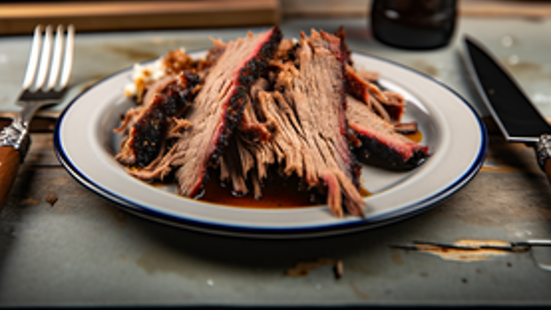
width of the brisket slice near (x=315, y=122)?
4.5 cm.
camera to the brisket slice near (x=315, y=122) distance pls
48.6 cm.
